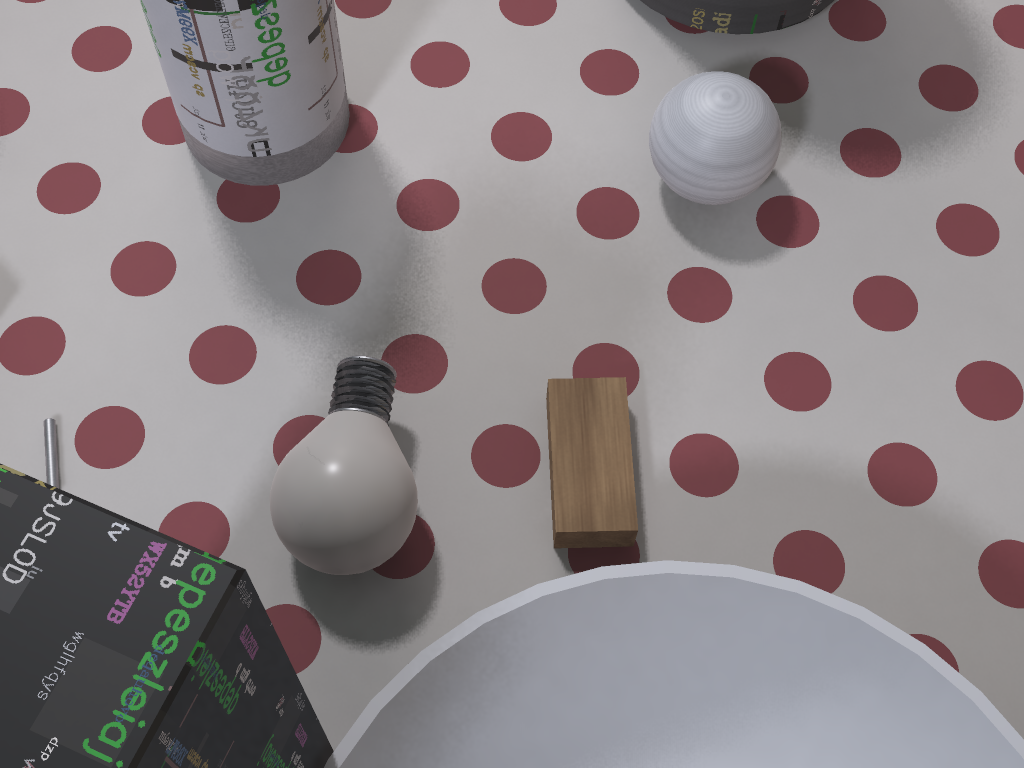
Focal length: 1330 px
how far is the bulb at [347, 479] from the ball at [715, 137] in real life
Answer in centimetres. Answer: Just about 14.8 cm.
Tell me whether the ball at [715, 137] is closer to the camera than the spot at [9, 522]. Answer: No
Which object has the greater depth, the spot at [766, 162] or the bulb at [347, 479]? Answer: The spot at [766, 162], it's more distant.
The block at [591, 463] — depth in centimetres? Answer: Looks like 36.1 cm.
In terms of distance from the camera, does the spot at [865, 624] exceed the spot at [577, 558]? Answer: No
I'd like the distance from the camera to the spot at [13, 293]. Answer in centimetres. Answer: It's 39.6 cm away.
